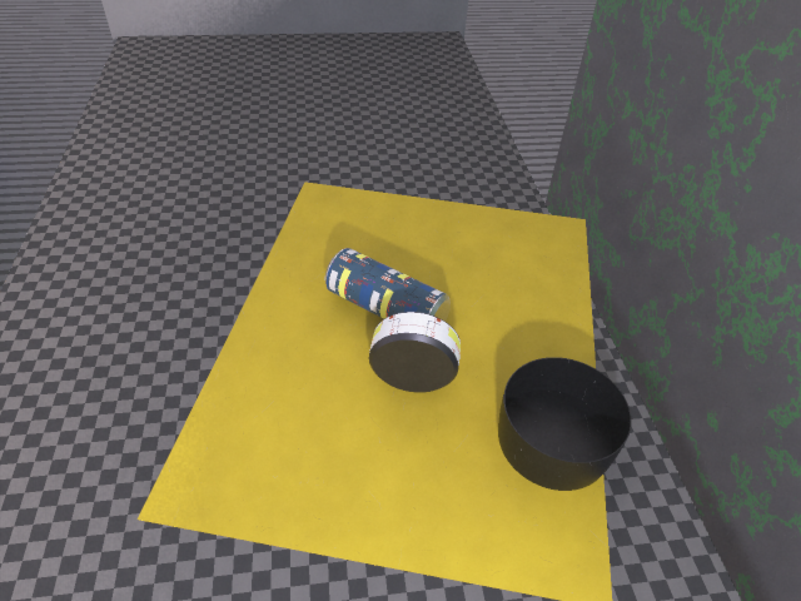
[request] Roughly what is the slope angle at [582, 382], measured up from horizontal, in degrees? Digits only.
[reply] 88
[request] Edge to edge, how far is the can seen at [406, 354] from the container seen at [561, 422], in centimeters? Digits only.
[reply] 5
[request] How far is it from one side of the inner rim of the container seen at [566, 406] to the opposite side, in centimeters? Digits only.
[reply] 11
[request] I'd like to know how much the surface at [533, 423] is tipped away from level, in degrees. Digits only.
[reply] 0
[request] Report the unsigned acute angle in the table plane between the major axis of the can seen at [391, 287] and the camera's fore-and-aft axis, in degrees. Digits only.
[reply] 59
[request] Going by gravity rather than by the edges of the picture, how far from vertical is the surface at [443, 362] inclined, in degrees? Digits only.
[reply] 1
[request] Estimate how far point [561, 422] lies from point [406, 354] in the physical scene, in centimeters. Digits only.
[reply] 16
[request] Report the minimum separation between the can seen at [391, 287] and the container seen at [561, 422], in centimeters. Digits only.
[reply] 10
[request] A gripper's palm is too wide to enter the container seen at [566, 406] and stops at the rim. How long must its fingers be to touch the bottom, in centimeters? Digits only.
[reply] 5
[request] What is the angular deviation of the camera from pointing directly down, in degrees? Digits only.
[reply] 45
